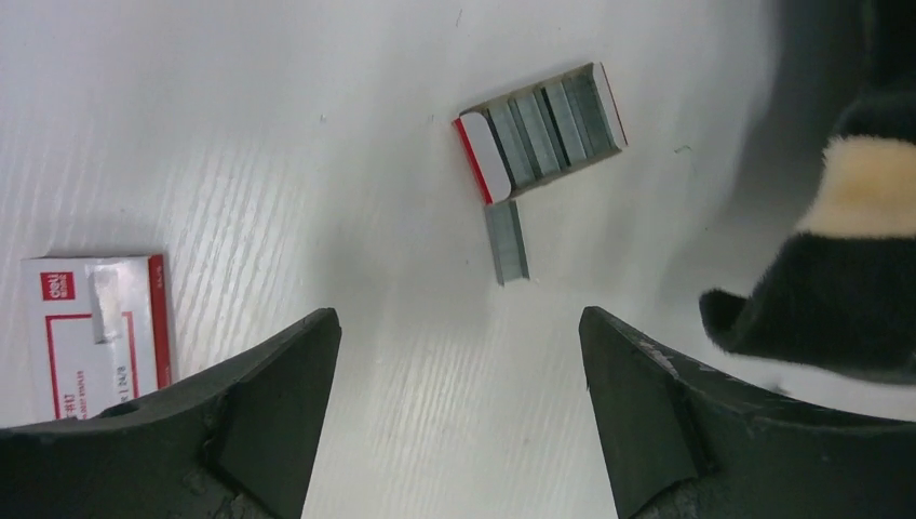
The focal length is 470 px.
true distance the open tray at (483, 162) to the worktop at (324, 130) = 0.065 m.
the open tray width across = 0.042 m.
